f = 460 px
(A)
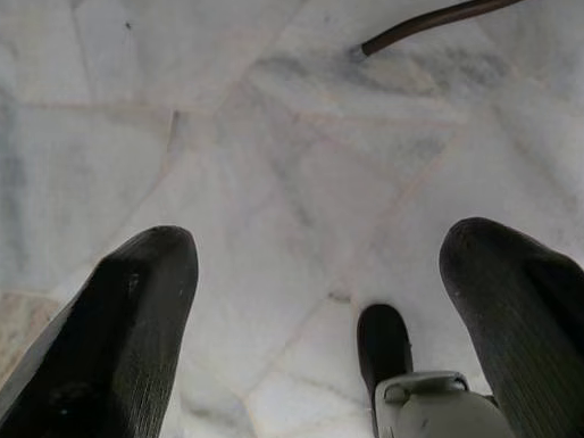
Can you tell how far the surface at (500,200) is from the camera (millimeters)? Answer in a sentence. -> It's about 672 mm away.
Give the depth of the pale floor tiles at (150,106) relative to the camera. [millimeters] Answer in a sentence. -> The depth is 776 mm.
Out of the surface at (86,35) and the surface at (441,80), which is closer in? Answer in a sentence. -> The surface at (441,80) is in front.
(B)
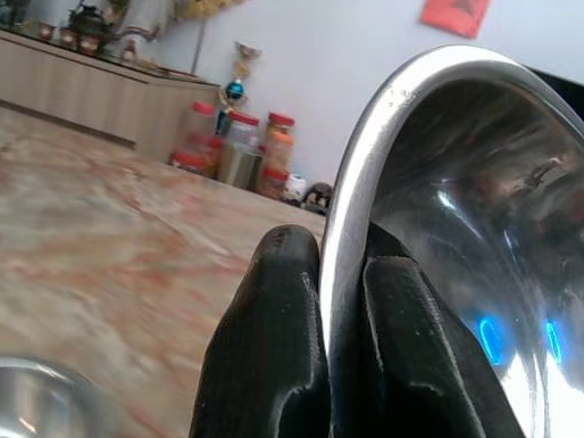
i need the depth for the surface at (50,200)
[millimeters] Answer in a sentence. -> Its depth is about 620 mm.
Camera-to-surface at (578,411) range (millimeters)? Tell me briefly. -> Somewhere near 159 mm.
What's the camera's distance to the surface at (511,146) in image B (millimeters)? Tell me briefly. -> 143 mm.
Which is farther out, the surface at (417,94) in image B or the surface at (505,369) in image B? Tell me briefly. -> Looks like the surface at (505,369) in image B.
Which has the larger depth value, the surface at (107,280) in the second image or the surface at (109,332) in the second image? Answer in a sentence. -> The surface at (107,280) in the second image is further away.
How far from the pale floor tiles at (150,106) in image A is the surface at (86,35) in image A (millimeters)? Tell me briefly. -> About 201 mm.
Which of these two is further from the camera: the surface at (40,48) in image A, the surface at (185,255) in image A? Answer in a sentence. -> The surface at (40,48) in image A is deeper.
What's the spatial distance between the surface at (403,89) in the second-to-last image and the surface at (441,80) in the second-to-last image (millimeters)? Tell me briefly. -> Somewhere around 59 mm.
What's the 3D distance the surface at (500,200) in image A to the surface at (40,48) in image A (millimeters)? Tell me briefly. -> approx 834 mm
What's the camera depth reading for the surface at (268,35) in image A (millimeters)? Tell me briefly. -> Somewhere near 768 mm.
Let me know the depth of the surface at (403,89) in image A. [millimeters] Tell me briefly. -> Approximately 715 mm.
